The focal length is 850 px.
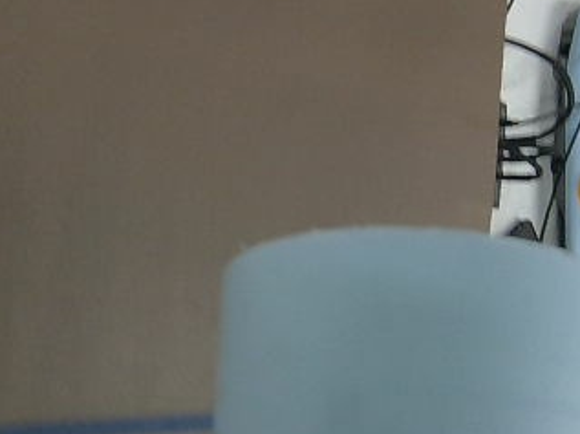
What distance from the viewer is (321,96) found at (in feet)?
1.597

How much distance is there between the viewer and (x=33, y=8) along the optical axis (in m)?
0.388

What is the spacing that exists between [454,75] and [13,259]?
11.99 inches

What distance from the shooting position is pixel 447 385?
103mm

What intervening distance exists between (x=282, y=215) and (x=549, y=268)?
14.42 inches

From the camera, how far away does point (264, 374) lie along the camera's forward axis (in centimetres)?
11.4

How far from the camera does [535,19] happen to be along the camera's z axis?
2.482 feet

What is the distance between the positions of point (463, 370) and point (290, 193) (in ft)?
1.230

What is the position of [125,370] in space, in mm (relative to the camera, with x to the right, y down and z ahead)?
(-81, 76, 421)

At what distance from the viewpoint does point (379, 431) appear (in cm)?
10.3

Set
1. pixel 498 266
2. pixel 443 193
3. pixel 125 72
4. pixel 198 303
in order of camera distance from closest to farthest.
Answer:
pixel 498 266 < pixel 125 72 < pixel 198 303 < pixel 443 193

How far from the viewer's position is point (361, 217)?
19.97 inches

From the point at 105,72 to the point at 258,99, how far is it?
89 millimetres

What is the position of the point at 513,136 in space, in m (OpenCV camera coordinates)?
(0.195, -0.070, 0.730)

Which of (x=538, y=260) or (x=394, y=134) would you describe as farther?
(x=394, y=134)

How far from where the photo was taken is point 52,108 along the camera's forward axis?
1.296ft

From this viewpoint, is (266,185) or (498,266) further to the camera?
(266,185)

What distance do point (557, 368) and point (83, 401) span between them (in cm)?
33.6

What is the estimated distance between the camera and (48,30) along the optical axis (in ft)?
1.288

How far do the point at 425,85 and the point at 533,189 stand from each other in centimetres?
26.0

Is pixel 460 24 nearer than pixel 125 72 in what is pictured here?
No

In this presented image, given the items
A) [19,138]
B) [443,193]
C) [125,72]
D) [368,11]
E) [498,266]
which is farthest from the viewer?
[443,193]

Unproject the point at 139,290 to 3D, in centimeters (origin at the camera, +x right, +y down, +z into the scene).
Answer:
(-7.4, 3.6, 42.4)
